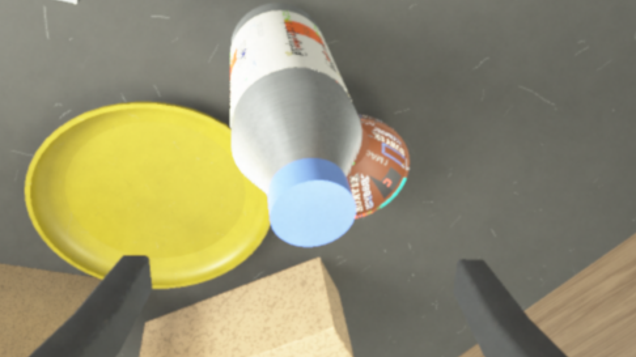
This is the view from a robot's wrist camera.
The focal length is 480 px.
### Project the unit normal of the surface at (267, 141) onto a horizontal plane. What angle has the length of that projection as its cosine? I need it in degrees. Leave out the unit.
26

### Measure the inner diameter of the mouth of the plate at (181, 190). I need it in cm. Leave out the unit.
16

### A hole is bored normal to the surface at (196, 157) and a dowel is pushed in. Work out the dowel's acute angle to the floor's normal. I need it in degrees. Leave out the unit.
0

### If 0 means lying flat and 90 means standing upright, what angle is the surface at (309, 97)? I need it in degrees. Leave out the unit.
64

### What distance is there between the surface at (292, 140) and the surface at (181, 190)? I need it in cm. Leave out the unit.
18

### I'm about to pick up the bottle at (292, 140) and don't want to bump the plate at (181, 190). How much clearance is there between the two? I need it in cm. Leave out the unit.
3

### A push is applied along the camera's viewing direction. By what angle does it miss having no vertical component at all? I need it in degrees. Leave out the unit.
52

